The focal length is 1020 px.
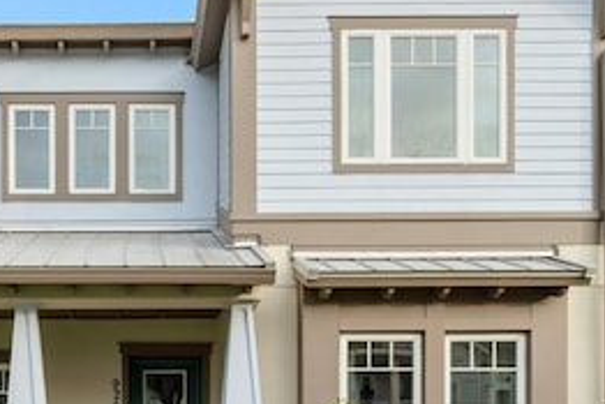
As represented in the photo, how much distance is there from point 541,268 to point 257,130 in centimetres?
378

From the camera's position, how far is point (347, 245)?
13.2 meters

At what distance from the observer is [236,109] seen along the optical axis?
1305cm

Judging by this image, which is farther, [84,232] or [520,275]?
[84,232]

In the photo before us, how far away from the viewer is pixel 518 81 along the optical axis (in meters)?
13.7

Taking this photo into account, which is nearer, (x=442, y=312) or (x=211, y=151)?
(x=442, y=312)

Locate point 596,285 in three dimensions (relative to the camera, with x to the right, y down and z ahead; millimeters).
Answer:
(3625, 1057, 13549)

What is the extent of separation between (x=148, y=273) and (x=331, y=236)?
2.69m

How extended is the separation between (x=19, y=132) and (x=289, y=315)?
5288 mm

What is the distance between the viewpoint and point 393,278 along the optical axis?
40.1 feet

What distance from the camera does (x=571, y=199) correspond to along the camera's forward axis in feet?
44.7

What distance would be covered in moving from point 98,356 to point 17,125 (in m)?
3.75

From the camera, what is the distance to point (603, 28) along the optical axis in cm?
1375

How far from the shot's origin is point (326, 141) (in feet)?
43.3

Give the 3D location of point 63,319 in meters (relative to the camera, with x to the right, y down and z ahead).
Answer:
(-3.37, 1.67, 14.11)

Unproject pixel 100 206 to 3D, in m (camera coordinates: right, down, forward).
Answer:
(-3.03, 0.06, 15.13)

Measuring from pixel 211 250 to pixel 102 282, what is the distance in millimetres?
1778

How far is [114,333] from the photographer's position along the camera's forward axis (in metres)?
14.2

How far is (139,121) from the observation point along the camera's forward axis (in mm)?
15388

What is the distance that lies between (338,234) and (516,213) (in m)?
2.26
